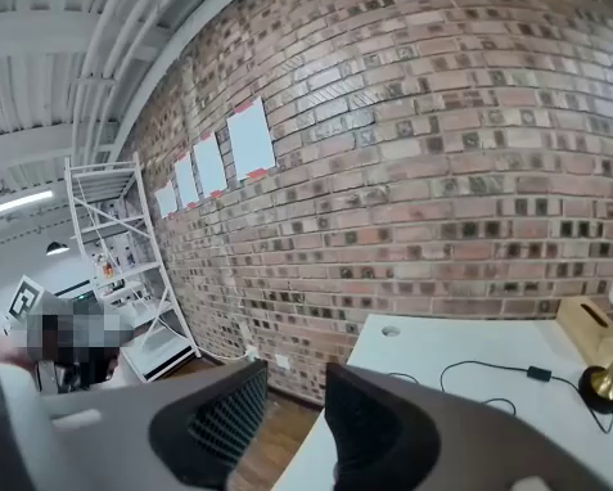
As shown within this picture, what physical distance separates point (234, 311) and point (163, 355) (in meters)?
1.152

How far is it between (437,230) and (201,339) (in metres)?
1.891

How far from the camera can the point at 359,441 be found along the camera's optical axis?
0.063 m

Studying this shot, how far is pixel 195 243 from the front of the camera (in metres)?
1.121

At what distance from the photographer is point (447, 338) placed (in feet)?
1.492

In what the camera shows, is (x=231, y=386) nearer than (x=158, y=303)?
Yes

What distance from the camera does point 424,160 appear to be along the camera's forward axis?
1.615ft

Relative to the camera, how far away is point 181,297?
57.28 inches

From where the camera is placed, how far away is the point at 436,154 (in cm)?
47.4

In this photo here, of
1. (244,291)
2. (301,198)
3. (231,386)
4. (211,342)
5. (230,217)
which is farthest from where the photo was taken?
(211,342)

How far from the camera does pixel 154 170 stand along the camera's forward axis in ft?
3.958

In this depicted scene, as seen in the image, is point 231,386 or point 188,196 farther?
point 188,196

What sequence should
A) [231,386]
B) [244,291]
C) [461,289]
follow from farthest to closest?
[244,291] > [461,289] > [231,386]

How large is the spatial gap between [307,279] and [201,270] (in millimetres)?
801

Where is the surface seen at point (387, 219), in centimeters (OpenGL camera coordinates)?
(25.0, 8.4, -58.2)

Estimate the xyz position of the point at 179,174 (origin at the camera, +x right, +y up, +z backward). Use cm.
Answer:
(-77.5, 45.9, -104.8)

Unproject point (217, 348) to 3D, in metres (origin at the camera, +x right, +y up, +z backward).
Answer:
(-0.728, -0.840, -1.365)

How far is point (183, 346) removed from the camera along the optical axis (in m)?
1.538

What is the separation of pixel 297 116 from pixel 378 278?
0.630m

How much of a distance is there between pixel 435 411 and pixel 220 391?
0.259 feet

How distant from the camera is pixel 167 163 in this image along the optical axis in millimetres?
1097

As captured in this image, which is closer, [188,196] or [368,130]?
[368,130]

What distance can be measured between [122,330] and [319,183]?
1.855m
